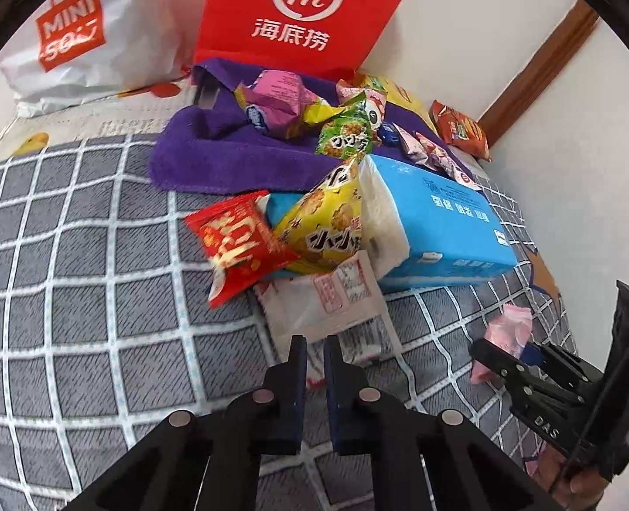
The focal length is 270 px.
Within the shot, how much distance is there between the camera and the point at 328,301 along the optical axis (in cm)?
13.9

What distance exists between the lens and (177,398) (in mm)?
102

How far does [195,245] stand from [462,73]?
25.31 inches

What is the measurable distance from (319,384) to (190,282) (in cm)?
9.1

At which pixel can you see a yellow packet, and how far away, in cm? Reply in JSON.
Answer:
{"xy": [323, 229], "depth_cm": 15.7}

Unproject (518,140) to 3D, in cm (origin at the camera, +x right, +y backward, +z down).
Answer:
(53.4, -50.6, -31.5)

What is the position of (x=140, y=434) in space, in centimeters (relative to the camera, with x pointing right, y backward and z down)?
(-8.2, -8.4, 8.1)

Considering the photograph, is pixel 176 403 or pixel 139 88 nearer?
pixel 176 403

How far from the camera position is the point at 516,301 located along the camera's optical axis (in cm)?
26.5

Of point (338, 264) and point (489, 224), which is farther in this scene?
point (489, 224)

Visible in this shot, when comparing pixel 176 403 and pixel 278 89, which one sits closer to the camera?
pixel 176 403

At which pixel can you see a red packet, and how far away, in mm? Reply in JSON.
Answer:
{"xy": [240, 243], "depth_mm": 137}

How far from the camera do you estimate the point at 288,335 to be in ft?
0.44

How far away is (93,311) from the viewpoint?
0.11 m

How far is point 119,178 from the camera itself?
14.9cm

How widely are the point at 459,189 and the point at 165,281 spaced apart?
23.4 cm

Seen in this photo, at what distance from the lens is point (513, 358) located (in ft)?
0.48

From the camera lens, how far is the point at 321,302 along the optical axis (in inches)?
5.43
